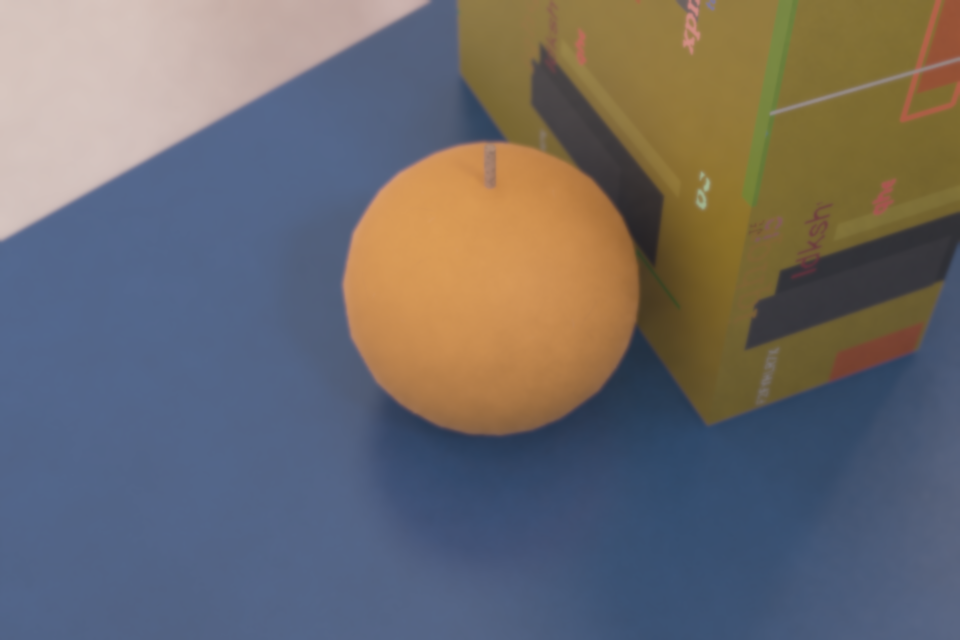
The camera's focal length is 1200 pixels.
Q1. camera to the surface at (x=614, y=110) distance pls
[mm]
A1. 285 mm.

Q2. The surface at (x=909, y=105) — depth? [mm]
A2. 236 mm.

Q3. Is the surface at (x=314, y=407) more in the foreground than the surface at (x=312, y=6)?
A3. Yes.

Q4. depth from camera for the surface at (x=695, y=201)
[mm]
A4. 260 mm.

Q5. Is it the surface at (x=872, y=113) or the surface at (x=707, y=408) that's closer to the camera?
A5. The surface at (x=872, y=113).

